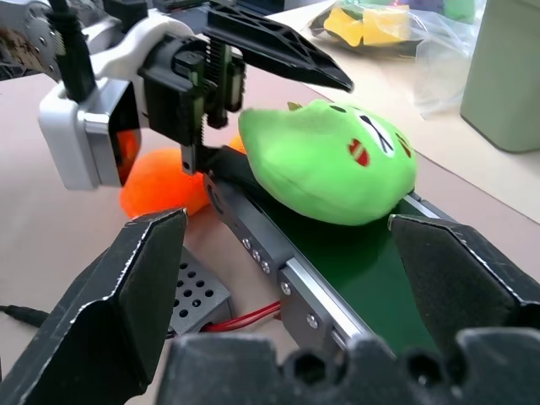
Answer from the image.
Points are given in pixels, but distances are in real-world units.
The segment joining point 366,13 and point 238,24 has a length of 0.417 metres.
The segment joining point 318,148 and point 245,325 has a length of 0.129 metres.
The segment joining point 433,62 and point 291,233 has a length of 0.388 metres.
